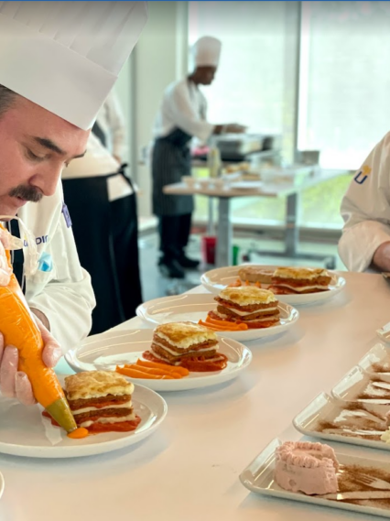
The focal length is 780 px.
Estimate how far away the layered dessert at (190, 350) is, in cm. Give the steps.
Edges: (152, 338), (226, 358)
Real span: about 16.5 cm
Span in pixels = sqrt((226 - 152)^2 + (358 - 338)^2) = 77 px
Depth = focal length * real span / span in pixels = 780 * 16.5 / 77 = 167.1 cm
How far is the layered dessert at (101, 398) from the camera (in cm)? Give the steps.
Edges: (63, 389), (134, 389)
Real span: about 12.6 cm
Span in pixels = 134 - 63 = 71 px
Depth = focal length * real span / span in pixels = 780 * 12.6 / 71 = 138.4 cm
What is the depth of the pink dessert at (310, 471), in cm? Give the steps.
Edges: (274, 468), (338, 468)
Real span: about 9.2 cm
Span in pixels = 338 - 274 = 64 px
Depth = focal length * real span / span in pixels = 780 * 9.2 / 64 = 112.1 cm
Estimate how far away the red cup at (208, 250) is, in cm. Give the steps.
Edges: (209, 234), (207, 264)
Real span: about 26.8 cm
Span in pixels = sqrt((209 - 207)^2 + (264 - 234)^2) = 30 px
Depth = focal length * real span / span in pixels = 780 * 26.8 / 30 = 696.8 cm
